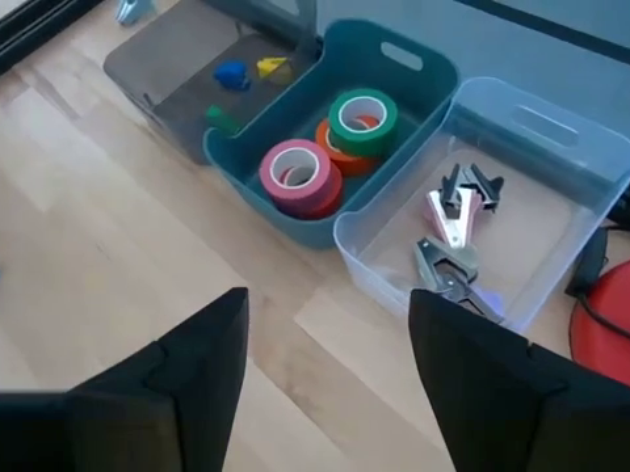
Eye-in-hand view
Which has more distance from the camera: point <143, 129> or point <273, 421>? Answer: Point <143, 129>
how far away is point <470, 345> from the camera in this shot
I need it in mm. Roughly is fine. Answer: Around 78 mm
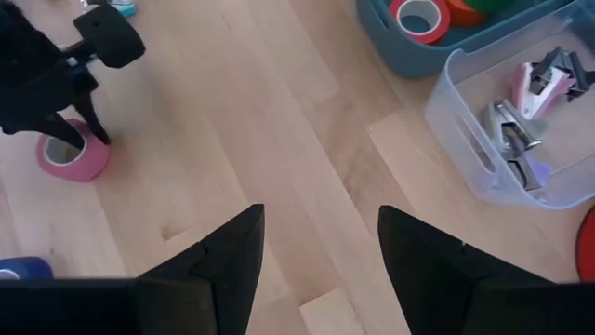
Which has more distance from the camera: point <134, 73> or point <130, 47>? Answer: Point <134, 73>
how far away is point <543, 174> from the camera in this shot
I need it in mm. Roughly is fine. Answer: Around 262 mm
